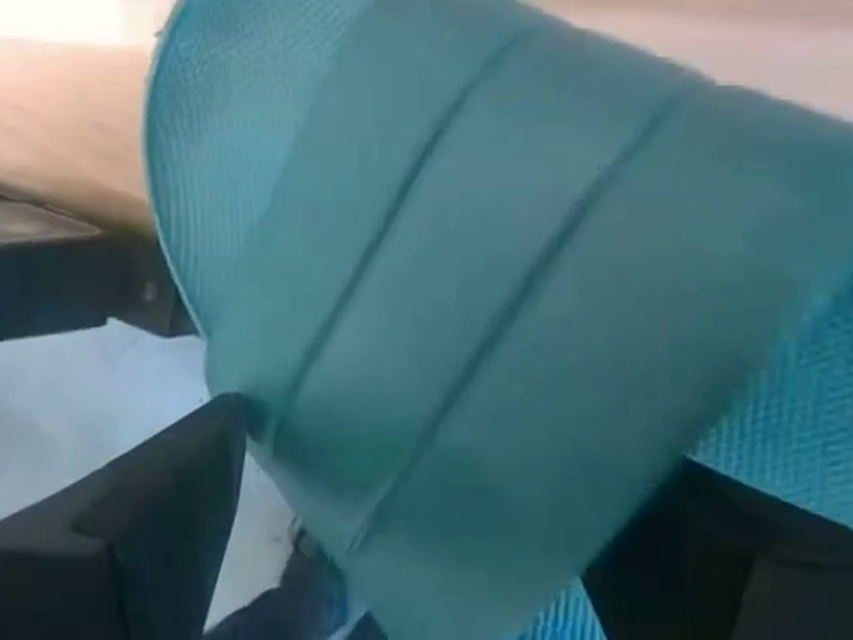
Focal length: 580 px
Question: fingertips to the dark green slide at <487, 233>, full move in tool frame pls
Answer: Go 0.3 inches right, 1.5 inches up and 0.8 inches back.

